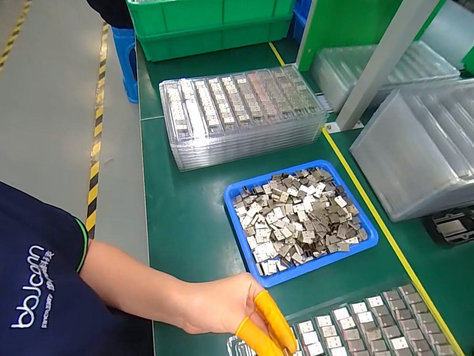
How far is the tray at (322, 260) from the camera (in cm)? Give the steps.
Endpoints: (239, 248), (358, 202)
Real size ≈ 21.6 cm
Size in pixels = √((358 − 239)² + (248 − 202)²) = 128 px
Focal length ≈ 230 px
Depth = focal length × real size ÷ size in pixels = 230 × 21.6 ÷ 128 = 38.8 cm
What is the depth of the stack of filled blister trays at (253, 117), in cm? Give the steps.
Endpoints: (166, 131), (319, 101)
Real size ≈ 32.3 cm
Size in pixels = √((319 − 166)² + (131 − 101)²) = 156 px
Depth = focal length × real size ÷ size in pixels = 230 × 32.3 ÷ 156 = 47.6 cm
